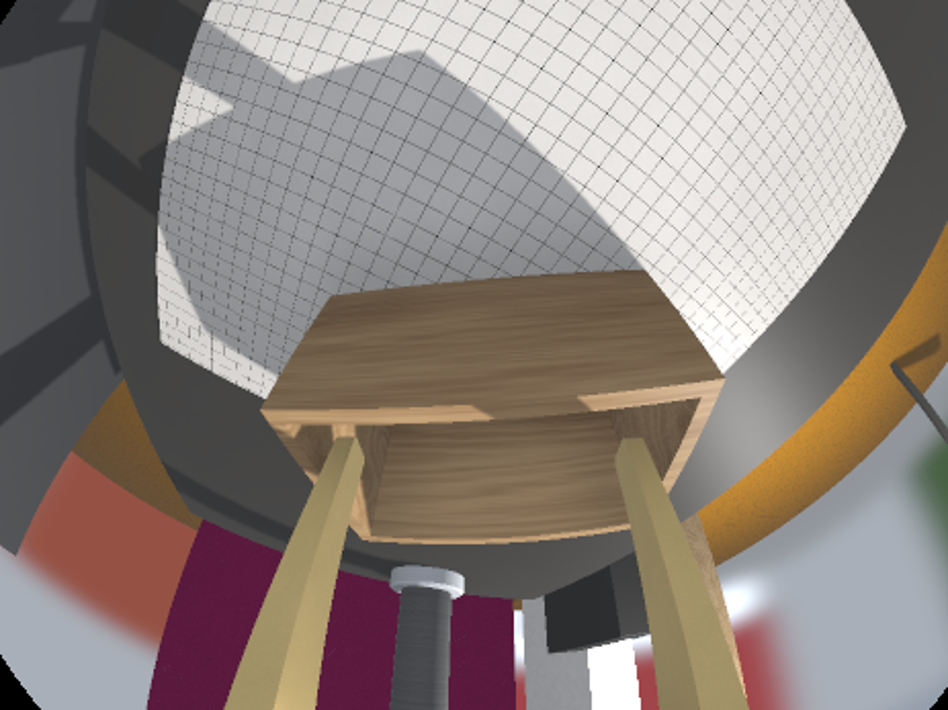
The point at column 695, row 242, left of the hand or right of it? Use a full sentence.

The point at column 695, row 242 lies to the gripper's right.

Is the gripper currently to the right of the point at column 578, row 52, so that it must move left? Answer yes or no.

No

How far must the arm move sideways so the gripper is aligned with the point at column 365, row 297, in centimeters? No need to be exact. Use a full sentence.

Centering the tool tip on the point at column 365, row 297 calls for a sideways translation of 5 centimeters left.

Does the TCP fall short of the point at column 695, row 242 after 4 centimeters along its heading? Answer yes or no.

Yes

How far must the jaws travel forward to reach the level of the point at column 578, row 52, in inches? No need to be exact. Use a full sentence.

To be level with the point at column 578, row 52, the gripper must still advance 2 inches.

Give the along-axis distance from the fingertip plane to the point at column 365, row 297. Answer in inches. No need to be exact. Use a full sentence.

Projected onto the approach axis, the distance from the fingertips to the point at column 365, row 297 comes to 2 inches.

